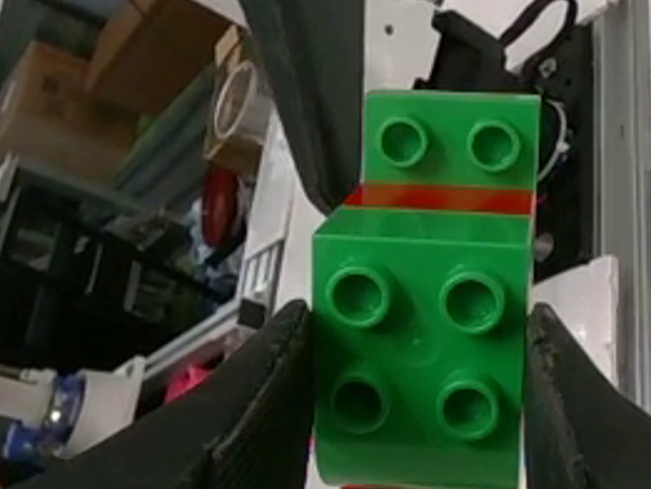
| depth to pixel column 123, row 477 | 8 centimeters. |
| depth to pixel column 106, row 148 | 462 centimeters. |
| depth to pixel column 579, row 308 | 61 centimeters. |
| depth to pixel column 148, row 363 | 124 centimeters. |
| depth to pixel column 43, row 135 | 455 centimeters. |
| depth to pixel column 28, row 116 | 459 centimeters. |
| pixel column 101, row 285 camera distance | 243 centimeters. |
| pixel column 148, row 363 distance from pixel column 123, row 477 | 118 centimeters. |
